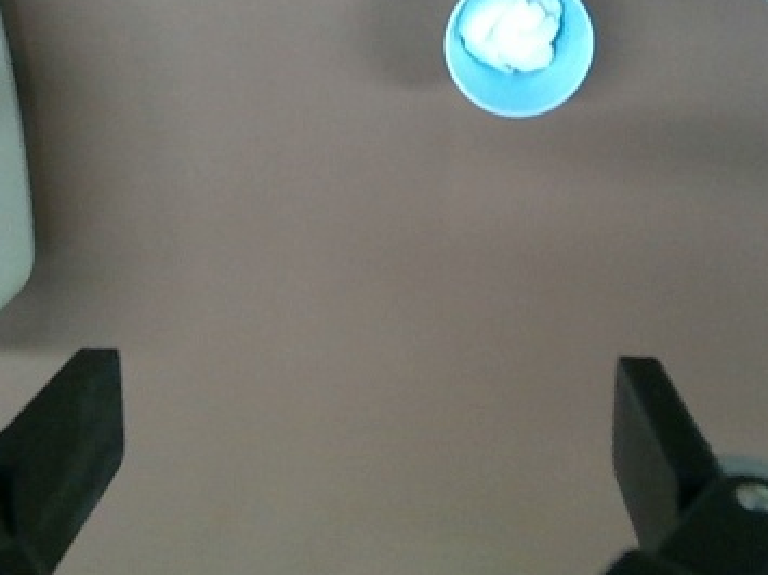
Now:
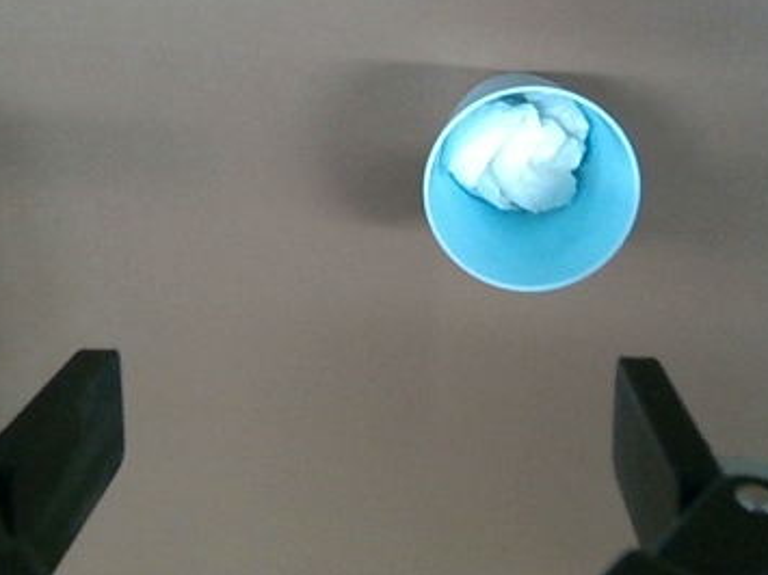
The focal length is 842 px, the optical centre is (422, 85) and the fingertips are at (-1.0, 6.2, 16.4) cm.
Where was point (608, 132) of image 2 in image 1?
[575, 10]
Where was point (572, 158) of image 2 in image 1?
[549, 32]
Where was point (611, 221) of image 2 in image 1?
[574, 70]
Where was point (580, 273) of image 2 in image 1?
[551, 104]
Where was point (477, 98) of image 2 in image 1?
out of view
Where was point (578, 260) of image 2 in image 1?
[551, 96]
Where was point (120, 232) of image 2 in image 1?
[218, 93]
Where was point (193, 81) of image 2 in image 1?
out of view
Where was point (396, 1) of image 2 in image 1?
out of view
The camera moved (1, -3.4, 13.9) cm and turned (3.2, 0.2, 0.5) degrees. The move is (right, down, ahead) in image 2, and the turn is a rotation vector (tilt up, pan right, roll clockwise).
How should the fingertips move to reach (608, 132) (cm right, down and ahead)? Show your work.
Match in image 1: (575, 10)
Lens distortion: small
Without the rotation = (575, 10) rotated by (-3.2, -0.2, -0.5) degrees = (571, 56)
Disparity in y = 56 - 132 = -76 px
Pixels from centre = 56 - 85 = -29 px
Depth = (focal length * move down - pixels from centre * move ahead) / disparity = (842 * (-3.4) - (-29) * 13.9) / (-76) = (-2862.8 - (-403.1)) / (-76) = -2459.7 / (-76) = 32.4 cm
Right of the camera = (x - centre x) * depth / focal length = (608 - 422) * 32.4 / 842 = 7.2 cm
Down from the camera = (y - centre y) * depth / focal length = (132 - 85) * 32.4 / 842 = 1.8 cm
From the fingertips = (right, down, depth) - fingertips = (7.2, 1.8, 32.4) - (-1.0, 6.2, 16.4) = (8.2, -4.4, 16.0) cm
Is that point where the fingertips would close? no
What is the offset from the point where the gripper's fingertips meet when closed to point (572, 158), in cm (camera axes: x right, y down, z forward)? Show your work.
Match in image 1: (549, 32)
Lens distortion: small
Without the rotation = (549, 32) rotated by (-3.2, -0.2, -0.5) degrees = (545, 78)
Disparity in y = 78 - 158 = -80 px
Pixels from centre = 78 - 85 = -7 px
Depth = (focal length * move down - pixels from centre * move ahead) / disparity = (842 * (-3.4) - (-7) * 13.9) / (-80) = (-2862.8 - (-97.3)) / (-80) = -2765.5 / (-80) = 34.6 cm
Right of the camera = (x - centre x) * depth / focal length = (572 - 422) * 34.6 / 842 = 6.2 cm
Down from the camera = (y - centre y) * depth / focal length = (158 - 85) * 34.6 / 842 = 3.0 cm
From the fingertips = (right, down, depth) - fingertips = (6.2, 3.0, 34.6) - (-1.0, 6.2, 16.4) = (7.2, -3.2, 18.2) cm
Is that point where the fingertips would close? no
